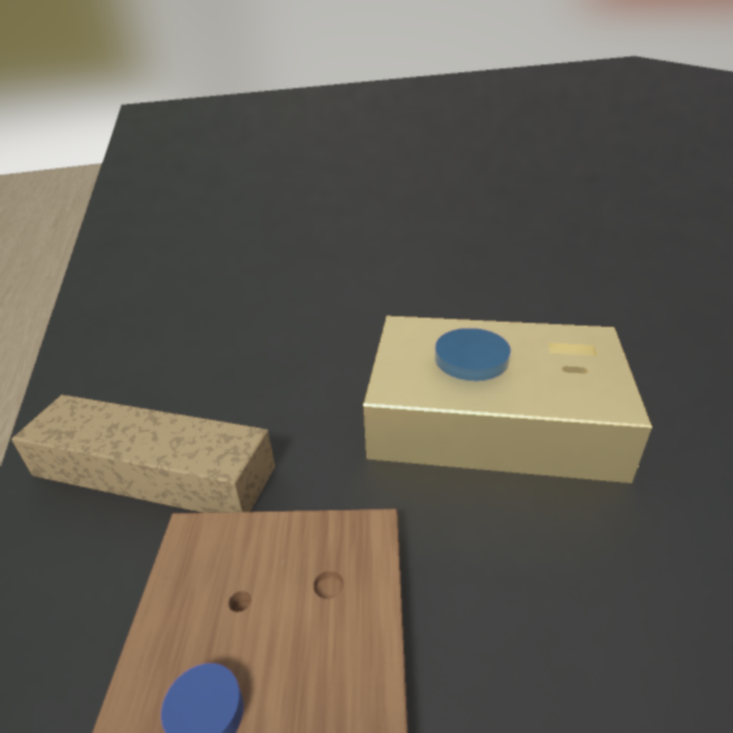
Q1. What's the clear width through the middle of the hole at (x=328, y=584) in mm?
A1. ~11 mm.

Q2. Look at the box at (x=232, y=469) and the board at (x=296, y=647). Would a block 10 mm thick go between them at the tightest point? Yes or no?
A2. No.

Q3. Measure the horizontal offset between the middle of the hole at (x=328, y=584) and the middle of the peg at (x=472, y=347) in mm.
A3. ~129 mm.

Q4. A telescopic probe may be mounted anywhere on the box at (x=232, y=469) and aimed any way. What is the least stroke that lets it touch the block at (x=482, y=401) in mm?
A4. ~45 mm.

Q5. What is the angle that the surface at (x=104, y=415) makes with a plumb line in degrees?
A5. ~90°.

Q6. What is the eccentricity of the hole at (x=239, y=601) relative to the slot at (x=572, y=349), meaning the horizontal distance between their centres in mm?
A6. ~193 mm.

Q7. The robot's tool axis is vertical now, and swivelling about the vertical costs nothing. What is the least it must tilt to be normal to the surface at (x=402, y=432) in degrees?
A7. ~90°.

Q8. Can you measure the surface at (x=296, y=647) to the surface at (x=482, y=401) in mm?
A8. ~127 mm.

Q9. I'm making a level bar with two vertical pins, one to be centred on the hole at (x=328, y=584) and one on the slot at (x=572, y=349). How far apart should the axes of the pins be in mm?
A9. ~166 mm.

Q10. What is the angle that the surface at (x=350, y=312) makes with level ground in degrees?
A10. ~0°.

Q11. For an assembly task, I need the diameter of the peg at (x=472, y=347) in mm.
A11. ~37 mm.

